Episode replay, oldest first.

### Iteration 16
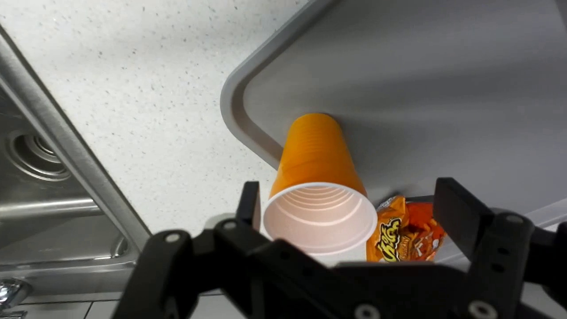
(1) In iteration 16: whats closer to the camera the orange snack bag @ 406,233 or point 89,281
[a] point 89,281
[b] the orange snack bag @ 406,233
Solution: b
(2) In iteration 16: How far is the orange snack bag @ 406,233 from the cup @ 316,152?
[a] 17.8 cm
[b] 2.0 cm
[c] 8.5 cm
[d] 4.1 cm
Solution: a

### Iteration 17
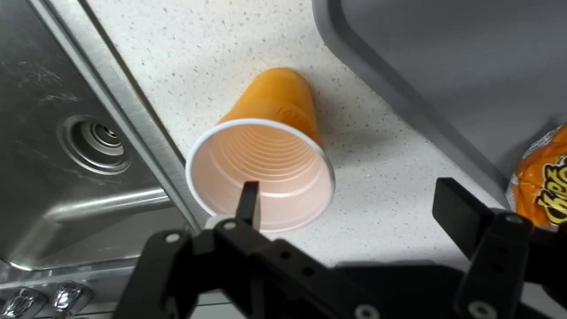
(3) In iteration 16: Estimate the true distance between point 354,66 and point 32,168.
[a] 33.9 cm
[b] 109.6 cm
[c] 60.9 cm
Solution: c
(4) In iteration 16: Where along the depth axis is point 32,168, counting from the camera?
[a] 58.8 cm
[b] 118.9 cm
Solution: a
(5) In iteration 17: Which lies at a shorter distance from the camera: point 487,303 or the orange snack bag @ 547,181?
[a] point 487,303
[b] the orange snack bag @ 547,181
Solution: a
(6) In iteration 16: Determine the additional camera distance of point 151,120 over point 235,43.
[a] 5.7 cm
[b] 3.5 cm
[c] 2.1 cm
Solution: a
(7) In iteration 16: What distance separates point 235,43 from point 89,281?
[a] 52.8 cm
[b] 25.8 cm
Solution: a
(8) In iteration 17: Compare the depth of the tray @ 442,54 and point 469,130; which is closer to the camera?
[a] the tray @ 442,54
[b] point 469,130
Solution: a
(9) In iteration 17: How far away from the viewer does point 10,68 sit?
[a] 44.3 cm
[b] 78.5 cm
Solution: a
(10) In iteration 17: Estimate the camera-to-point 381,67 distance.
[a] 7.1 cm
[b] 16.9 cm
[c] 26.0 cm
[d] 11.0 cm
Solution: c
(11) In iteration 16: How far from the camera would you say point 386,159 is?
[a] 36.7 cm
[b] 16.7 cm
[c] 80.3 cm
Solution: a
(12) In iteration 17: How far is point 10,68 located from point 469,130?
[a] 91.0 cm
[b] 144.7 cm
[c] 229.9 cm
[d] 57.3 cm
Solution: d
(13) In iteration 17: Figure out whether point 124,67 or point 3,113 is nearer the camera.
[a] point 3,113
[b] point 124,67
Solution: b
